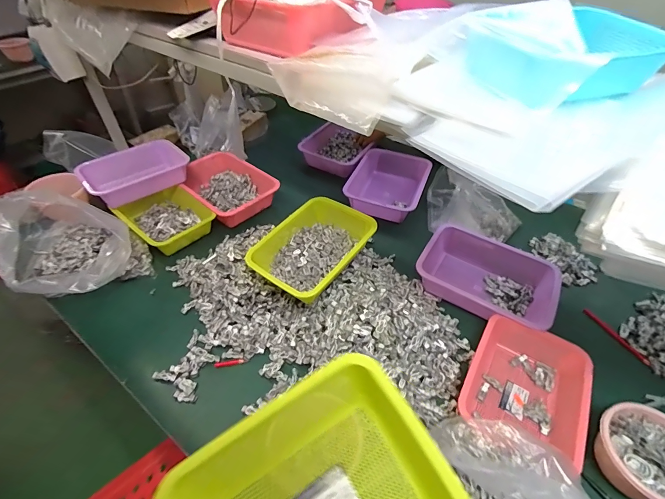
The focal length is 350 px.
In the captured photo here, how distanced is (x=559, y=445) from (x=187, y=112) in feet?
4.478

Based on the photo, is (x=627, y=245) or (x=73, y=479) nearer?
(x=627, y=245)

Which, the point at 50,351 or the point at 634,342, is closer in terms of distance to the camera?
the point at 634,342

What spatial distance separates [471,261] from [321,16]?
26.17 inches

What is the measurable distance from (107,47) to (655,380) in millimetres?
1367

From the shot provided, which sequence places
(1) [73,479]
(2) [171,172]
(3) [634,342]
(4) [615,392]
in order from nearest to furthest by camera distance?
1. (4) [615,392]
2. (3) [634,342]
3. (2) [171,172]
4. (1) [73,479]

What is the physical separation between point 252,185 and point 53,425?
1.087 meters

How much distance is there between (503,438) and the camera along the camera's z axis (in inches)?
19.27

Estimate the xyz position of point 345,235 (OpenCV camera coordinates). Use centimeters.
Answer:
(3.0, -3.4, 82.3)

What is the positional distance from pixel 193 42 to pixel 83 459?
1.337 m

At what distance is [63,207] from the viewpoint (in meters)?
0.859

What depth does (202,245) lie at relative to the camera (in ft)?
3.130

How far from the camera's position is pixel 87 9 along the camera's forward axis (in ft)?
2.679

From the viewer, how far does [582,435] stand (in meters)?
0.565

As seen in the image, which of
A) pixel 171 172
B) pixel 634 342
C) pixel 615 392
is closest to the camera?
pixel 615 392

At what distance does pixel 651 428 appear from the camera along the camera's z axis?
0.572 metres

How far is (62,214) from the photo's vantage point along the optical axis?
0.869 meters

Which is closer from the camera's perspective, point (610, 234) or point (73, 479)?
point (610, 234)

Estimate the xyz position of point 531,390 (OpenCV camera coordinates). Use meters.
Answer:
(0.395, 0.280, 0.688)

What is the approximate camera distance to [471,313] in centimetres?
79.9

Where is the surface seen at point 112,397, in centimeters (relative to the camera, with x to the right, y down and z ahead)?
(-81.0, 54.6, 127.3)

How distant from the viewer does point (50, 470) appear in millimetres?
1120

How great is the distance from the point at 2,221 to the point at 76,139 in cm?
42.6
